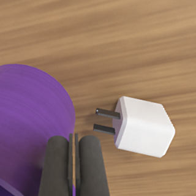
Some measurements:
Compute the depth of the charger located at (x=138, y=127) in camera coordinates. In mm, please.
135mm
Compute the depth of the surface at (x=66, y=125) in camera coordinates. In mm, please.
139mm
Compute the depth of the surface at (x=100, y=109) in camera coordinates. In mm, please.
147mm
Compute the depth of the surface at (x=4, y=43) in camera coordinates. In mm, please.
147mm
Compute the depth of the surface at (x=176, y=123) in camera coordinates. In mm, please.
175mm
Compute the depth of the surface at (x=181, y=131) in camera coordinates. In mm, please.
178mm
